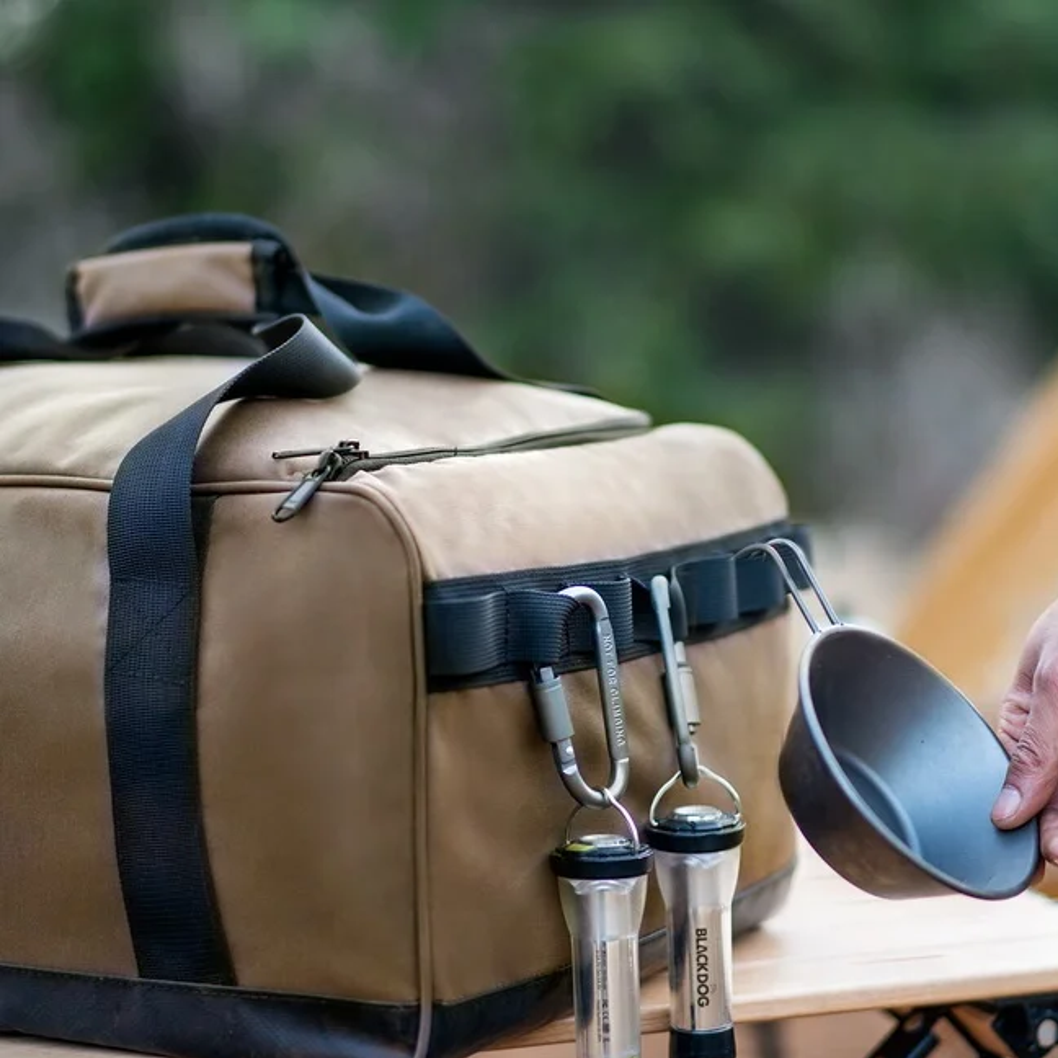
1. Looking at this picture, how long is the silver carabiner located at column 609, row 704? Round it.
approximately 8 cm
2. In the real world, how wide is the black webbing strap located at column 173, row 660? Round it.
approximately 3 cm
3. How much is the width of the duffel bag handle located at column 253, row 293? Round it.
approximately 4 cm
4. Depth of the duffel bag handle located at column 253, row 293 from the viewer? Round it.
approximately 116 cm
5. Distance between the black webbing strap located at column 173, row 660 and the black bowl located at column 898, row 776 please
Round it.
approximately 28 cm
